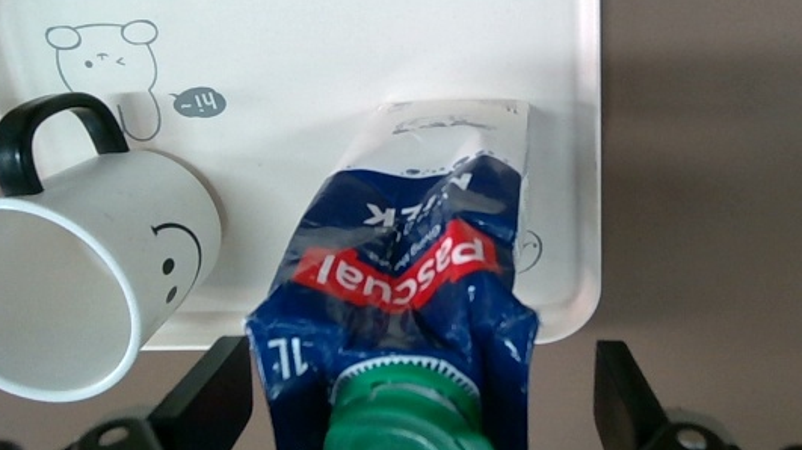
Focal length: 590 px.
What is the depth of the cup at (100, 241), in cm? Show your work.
Real span ~ 13.2 cm
Opposite edges: (100, 101), (100, 391)
Span in the image = 391 - 101 = 290 px
Distance from the camera = focal length * real span / span in the image = 590 * 13.2 / 290 = 26.9 cm
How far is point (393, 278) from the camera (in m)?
0.144
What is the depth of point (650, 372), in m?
0.329
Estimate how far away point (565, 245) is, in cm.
30.6
